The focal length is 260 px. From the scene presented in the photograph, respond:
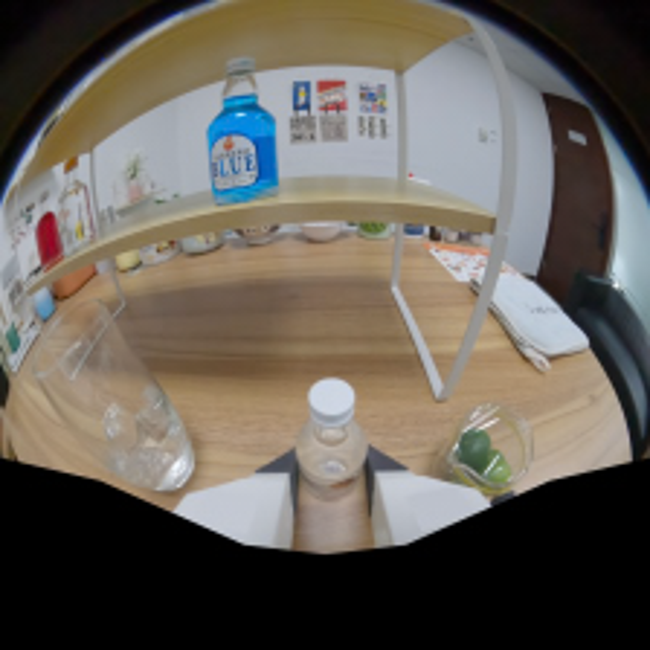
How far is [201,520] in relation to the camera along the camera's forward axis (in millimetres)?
55

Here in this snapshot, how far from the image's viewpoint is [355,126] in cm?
137.5

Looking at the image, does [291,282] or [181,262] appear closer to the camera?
[291,282]

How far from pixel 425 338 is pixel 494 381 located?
0.309 ft

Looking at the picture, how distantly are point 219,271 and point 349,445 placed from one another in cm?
41.5

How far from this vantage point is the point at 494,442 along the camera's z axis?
11.9cm

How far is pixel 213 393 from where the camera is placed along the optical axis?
215 mm

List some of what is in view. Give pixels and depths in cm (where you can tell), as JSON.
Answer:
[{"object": "clear glass", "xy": [117, 413]}, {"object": "small white-capped bottle", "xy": [329, 451], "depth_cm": 10.7}, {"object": "table", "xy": [291, 326], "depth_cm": 29.4}]

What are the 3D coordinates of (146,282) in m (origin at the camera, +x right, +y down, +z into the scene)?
(-0.372, -0.092, 0.427)

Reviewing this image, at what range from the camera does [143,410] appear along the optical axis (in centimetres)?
10.0

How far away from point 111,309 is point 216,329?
282 millimetres

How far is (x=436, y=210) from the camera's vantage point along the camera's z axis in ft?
0.349

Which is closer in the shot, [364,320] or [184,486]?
[184,486]

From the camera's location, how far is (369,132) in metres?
1.399

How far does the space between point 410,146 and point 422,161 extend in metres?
0.148

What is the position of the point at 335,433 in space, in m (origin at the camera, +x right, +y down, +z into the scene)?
(0.004, 0.045, 0.100)

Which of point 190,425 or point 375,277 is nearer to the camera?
point 190,425

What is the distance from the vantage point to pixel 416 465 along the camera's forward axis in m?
0.157
